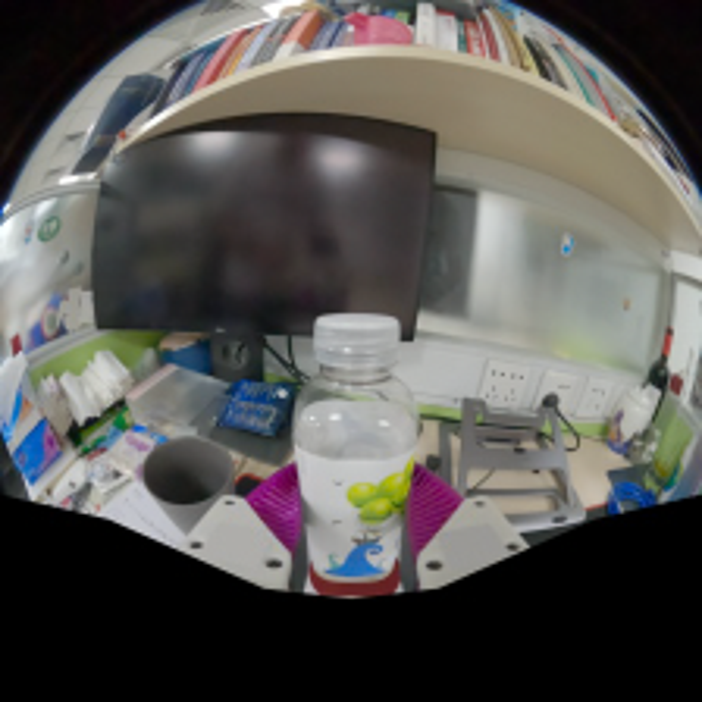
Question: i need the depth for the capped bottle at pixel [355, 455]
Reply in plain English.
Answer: The capped bottle at pixel [355, 455] lies at roughly 94mm from the camera.

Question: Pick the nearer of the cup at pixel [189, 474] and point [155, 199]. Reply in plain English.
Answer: In the comparison between the cup at pixel [189, 474] and point [155, 199], the closer to the camera is the cup at pixel [189, 474].

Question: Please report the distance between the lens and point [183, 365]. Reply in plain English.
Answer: The estimated depth of point [183, 365] from the camera is 431mm.

